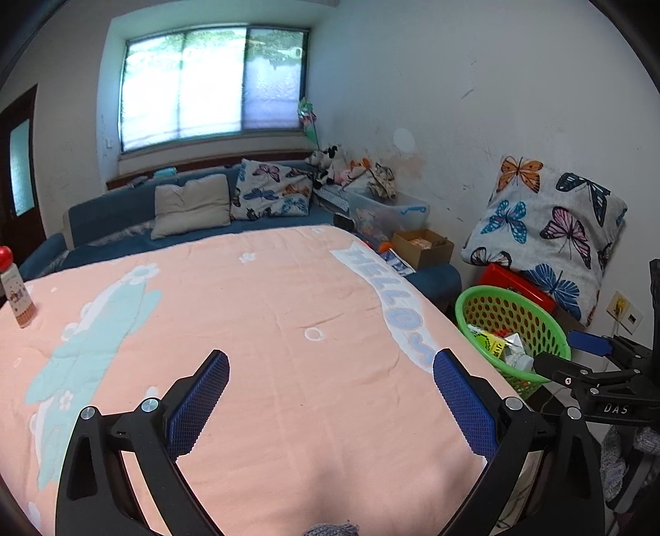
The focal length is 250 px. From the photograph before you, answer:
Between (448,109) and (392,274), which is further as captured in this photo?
(448,109)

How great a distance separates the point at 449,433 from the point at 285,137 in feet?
9.095

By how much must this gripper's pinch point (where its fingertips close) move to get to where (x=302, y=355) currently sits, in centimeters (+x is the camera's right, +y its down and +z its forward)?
(-3.3, 6.0, 18.1)

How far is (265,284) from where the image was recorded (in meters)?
0.447

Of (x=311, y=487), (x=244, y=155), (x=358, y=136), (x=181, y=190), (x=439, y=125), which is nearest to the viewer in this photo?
(x=311, y=487)

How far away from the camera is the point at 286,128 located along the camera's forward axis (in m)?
2.411

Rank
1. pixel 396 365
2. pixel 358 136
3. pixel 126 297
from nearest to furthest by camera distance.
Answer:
pixel 396 365, pixel 126 297, pixel 358 136

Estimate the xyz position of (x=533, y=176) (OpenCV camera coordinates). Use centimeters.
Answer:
(69.7, -35.7, 60.1)

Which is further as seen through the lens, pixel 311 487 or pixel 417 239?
pixel 417 239

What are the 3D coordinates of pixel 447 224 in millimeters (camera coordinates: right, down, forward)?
(616, -296, 1201)

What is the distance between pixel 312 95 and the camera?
2172mm

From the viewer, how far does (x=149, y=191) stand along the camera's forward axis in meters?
1.455

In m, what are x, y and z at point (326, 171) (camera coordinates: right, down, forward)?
(-0.018, -0.871, 1.900)

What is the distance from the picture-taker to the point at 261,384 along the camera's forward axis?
0.881 feet

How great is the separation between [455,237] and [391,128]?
820mm

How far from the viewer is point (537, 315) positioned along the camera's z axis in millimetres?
421

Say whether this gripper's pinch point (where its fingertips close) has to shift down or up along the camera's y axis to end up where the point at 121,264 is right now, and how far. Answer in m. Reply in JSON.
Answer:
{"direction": "up", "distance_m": 0.078}

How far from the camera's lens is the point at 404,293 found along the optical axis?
445 mm

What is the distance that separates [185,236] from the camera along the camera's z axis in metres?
1.453

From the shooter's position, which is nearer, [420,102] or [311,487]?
[311,487]

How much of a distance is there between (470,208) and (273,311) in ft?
3.541

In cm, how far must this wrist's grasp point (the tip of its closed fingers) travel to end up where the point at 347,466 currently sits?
15.1

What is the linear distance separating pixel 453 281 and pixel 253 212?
1361 millimetres

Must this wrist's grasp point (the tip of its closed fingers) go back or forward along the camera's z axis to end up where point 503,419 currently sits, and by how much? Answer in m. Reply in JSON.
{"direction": "back", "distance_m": 0.072}

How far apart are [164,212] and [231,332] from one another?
168.8 cm

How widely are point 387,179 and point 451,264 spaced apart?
2.209ft

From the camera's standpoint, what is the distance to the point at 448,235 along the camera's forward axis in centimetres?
121.3
